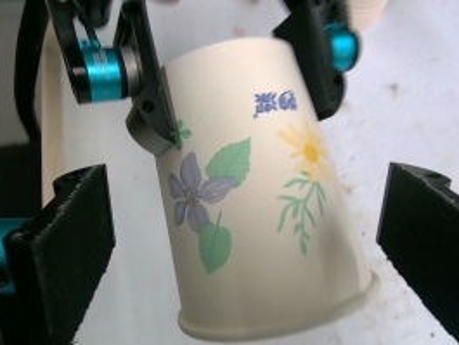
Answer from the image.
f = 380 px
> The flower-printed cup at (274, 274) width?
5.3 cm
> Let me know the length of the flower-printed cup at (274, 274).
8.3 cm
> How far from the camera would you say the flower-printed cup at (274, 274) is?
9.8 cm
